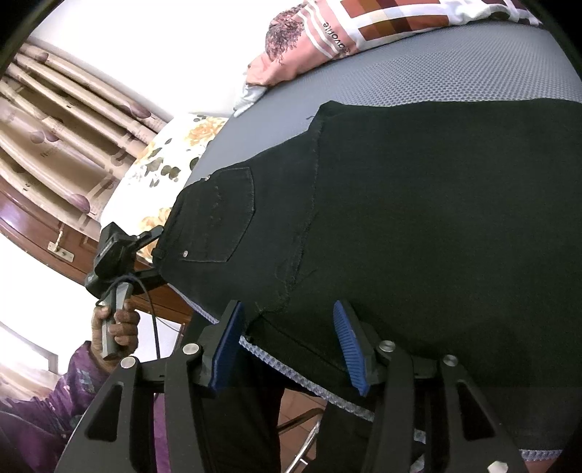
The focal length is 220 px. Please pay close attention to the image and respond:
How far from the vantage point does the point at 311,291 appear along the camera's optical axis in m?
0.134

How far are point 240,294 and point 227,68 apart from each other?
31.71 inches

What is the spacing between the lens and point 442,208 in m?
0.096

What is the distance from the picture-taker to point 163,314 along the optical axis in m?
1.124

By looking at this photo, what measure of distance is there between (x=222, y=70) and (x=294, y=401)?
124.1 centimetres

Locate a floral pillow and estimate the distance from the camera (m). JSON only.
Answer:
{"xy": [159, 167], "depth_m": 0.673}

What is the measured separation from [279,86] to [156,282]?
556mm

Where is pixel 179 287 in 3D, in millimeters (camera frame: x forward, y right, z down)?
(260, -144, 54)

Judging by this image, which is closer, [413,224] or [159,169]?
[413,224]

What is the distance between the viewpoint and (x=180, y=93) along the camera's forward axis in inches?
29.34

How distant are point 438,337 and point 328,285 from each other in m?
0.069

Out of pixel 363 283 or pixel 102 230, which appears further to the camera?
pixel 102 230

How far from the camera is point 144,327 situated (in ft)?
3.717

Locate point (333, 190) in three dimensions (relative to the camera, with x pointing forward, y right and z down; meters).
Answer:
(0.149, 0.030, -0.039)

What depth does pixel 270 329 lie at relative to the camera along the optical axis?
0.140m

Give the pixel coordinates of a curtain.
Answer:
(65, 120)

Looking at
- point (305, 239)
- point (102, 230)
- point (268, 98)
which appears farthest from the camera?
point (268, 98)

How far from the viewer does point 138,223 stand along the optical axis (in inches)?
24.60

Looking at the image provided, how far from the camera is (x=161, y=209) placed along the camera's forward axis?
630 mm
